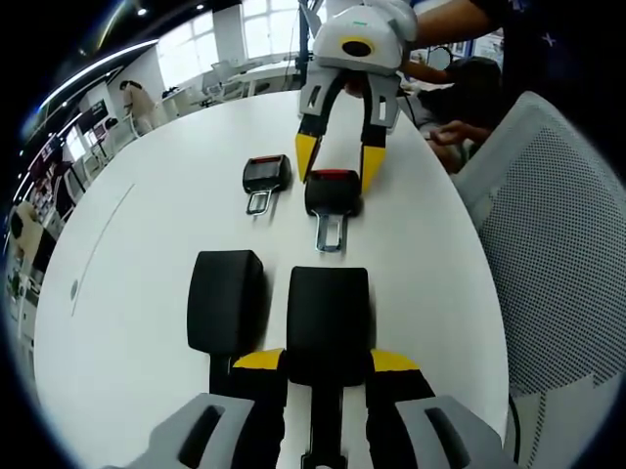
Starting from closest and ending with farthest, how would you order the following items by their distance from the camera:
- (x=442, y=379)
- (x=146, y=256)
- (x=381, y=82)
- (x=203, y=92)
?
1. (x=442, y=379)
2. (x=381, y=82)
3. (x=146, y=256)
4. (x=203, y=92)

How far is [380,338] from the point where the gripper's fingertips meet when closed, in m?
0.044

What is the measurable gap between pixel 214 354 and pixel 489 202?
317 mm

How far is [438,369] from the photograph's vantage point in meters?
0.117

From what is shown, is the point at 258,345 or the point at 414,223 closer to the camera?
the point at 258,345

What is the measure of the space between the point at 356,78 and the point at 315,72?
4.5cm

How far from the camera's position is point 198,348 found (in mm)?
112

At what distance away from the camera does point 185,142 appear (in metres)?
0.344

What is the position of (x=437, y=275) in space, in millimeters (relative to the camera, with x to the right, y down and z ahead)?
(100, 23, 159)

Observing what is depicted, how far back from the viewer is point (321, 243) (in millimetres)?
177

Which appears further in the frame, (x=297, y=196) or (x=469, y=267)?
(x=297, y=196)

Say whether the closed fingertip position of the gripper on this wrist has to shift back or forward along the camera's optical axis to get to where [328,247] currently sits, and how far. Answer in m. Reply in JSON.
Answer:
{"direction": "forward", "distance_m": 0.058}

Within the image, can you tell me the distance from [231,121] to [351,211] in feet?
1.285

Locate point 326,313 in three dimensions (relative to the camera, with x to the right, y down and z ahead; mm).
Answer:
(2, 38, 118)

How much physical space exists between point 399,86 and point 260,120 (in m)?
0.303

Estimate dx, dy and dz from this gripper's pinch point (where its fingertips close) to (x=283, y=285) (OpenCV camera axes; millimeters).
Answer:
(-35, -29, 44)

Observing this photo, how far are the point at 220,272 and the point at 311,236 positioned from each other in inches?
3.36

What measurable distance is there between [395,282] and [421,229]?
2.63 inches

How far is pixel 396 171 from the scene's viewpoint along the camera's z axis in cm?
23.6

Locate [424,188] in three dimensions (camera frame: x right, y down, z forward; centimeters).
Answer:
(12.2, -7.3, 21.9)

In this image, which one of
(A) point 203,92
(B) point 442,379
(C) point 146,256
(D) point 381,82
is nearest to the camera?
(B) point 442,379

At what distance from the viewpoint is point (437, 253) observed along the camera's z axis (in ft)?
0.560

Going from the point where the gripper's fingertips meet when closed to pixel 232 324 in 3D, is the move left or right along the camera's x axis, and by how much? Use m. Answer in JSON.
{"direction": "left", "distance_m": 0.061}

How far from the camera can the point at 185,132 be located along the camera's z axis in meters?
0.390

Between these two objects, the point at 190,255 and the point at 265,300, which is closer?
the point at 265,300

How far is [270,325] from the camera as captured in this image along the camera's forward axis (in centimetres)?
14.2

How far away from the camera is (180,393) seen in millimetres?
107
